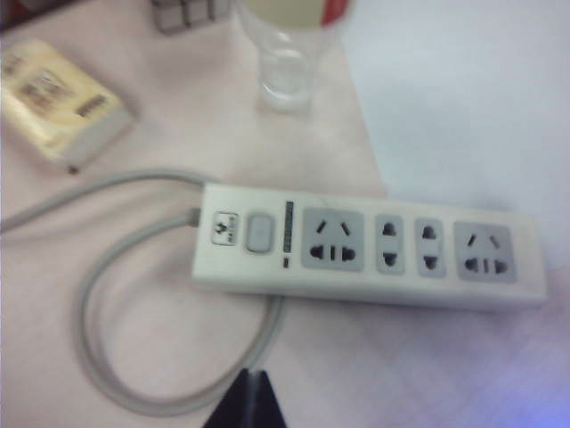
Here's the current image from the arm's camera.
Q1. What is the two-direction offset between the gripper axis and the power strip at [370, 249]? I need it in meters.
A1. right 0.051 m, then down 0.045 m

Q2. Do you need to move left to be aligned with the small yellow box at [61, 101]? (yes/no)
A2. yes

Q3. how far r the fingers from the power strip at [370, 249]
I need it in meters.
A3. around 0.138 m

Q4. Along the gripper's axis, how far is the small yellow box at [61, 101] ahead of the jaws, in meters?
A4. around 0.182 m

